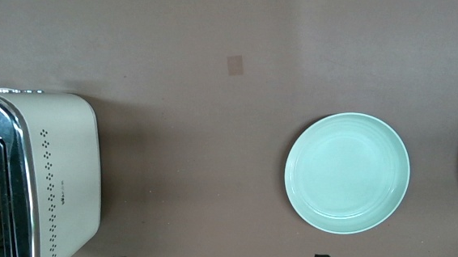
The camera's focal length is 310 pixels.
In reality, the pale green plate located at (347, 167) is 19.8 cm wide.
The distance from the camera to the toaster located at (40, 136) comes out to 35.8 cm.
